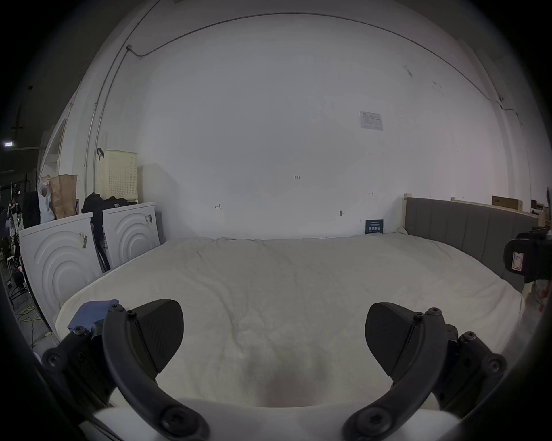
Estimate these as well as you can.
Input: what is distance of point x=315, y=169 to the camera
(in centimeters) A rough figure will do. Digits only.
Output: 118
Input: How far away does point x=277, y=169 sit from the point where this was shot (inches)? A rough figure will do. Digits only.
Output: 47
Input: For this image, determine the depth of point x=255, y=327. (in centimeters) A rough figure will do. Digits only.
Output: 37
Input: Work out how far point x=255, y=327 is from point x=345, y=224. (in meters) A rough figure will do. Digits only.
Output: 1.08
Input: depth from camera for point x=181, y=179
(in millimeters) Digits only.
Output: 1258
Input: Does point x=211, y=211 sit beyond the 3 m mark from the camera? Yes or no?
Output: No
